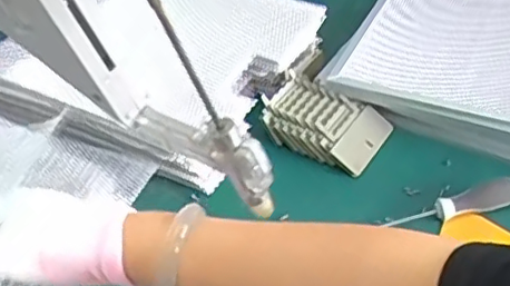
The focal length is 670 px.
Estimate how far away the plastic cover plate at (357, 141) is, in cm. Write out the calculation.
Endpoints: (382, 115), (341, 167)
Actual size ≈ 7.3 cm
Size in the image = √((382 − 341)² + (167 − 115)²) = 66 px
Distance = focal length × actual size ÷ size in the image = 670 × 7.3 ÷ 66 = 74.1 cm
